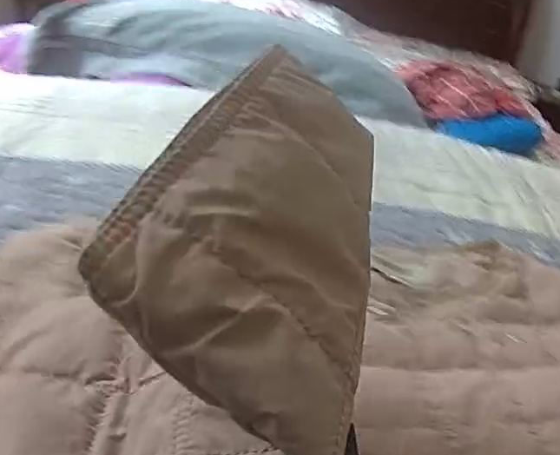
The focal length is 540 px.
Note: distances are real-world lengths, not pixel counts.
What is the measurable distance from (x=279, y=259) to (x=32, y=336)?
7.16 inches

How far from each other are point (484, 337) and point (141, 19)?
79.1cm

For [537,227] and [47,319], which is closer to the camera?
[47,319]

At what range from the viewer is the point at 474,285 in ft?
1.089

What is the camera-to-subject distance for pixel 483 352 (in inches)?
10.85

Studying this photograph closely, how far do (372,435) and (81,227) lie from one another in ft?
0.788

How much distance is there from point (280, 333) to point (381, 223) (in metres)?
0.324

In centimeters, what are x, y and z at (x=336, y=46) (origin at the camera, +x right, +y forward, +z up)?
(9.5, 91.1, 32.4)

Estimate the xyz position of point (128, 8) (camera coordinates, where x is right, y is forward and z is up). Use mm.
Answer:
(-268, 868, 393)

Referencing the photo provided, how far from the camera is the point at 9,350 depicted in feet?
0.751

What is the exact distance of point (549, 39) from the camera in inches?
95.67

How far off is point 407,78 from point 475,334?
1.325 metres

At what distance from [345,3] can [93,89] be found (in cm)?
207.1

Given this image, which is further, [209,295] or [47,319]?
[47,319]

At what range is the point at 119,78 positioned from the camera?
0.791m

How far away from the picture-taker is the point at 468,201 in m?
0.477

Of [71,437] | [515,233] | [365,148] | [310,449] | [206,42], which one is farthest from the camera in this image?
[206,42]

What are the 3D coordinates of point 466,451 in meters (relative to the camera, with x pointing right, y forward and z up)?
(0.086, 0.219, -0.101)

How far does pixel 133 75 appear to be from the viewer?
792 millimetres

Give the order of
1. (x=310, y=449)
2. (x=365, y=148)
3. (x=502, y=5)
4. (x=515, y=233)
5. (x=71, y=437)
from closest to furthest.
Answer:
(x=310, y=449)
(x=365, y=148)
(x=71, y=437)
(x=515, y=233)
(x=502, y=5)

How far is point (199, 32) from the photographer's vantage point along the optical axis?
2.793 feet

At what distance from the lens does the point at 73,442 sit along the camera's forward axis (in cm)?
19.2
